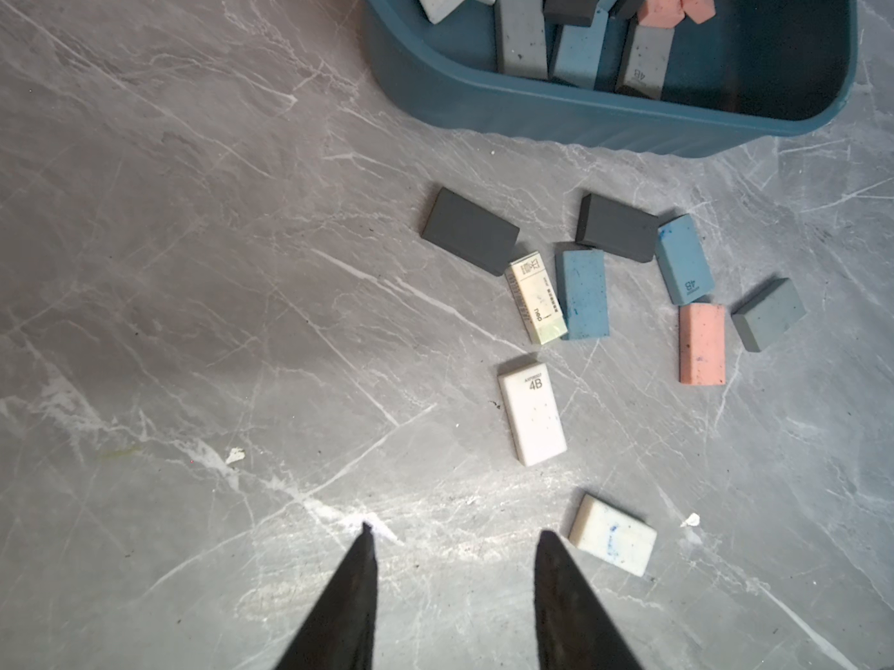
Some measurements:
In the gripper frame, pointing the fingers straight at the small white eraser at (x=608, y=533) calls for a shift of 3.1 inches right and 4.4 inches down.
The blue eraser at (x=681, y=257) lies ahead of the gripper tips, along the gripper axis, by 6.7 inches.
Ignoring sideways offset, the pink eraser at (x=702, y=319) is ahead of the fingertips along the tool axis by 6.2 inches.
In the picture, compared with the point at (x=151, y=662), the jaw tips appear higher.
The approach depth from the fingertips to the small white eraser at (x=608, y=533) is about 3.6 inches.
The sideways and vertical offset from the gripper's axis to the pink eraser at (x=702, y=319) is 5.5 inches right and 1.1 inches down.
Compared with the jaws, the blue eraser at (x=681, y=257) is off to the right.
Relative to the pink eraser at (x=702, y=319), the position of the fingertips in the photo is lower.
